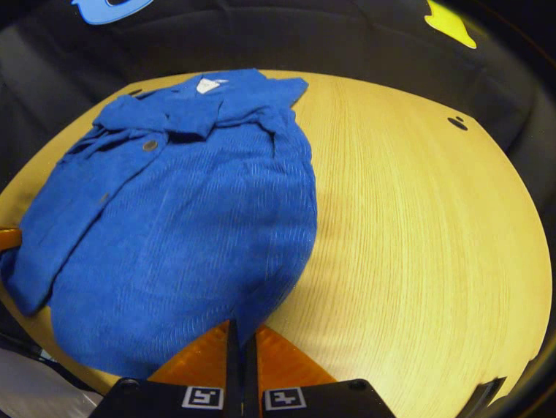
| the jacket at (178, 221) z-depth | 20.6 cm. |
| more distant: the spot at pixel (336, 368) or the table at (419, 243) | The table at (419, 243). |
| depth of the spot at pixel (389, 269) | 18.5 cm. |
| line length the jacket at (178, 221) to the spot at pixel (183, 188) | 4.9 cm. |
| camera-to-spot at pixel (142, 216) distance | 20.9 cm. |
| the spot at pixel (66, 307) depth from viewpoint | 13.0 cm. |
